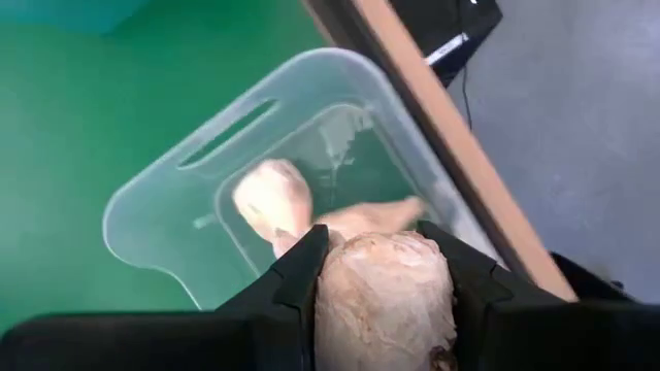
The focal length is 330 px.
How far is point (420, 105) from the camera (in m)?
0.195
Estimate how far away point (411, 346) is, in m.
0.067
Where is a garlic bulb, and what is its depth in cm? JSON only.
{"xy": [271, 192], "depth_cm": 17.9}
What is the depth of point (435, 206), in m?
0.209
